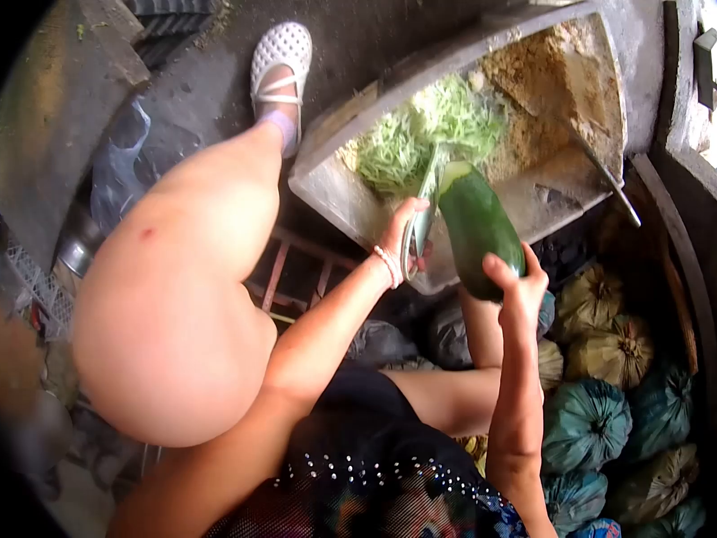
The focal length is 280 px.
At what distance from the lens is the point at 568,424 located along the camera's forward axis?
0.484 metres

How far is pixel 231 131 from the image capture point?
0.412m

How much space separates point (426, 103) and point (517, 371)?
16.16 inches

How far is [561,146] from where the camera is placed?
0.438 meters

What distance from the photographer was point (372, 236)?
426 mm

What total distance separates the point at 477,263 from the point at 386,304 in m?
0.655

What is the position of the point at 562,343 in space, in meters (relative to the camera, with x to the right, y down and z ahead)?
(0.707, 0.270, 0.748)

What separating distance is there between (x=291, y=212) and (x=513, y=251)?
44.6 cm

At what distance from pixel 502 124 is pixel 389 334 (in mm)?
735

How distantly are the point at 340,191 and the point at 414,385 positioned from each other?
330 millimetres

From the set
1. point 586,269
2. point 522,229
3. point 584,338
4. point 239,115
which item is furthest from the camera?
point 586,269

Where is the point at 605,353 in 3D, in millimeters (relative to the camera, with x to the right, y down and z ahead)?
(761, 279, 570)

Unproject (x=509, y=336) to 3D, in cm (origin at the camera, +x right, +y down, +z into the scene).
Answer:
(18.8, 8.8, 30.1)

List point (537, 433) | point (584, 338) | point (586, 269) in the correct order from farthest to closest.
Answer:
1. point (586, 269)
2. point (584, 338)
3. point (537, 433)

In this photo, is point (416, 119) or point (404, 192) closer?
point (416, 119)

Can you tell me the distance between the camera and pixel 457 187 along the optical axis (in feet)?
1.205

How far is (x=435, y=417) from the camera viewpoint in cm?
39.1

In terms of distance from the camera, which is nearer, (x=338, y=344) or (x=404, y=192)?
(x=338, y=344)

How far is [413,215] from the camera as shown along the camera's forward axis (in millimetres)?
336

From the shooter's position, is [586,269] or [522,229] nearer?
[522,229]

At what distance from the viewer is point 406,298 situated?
916 millimetres

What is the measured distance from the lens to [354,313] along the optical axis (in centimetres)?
30.7

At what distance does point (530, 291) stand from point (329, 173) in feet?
1.073
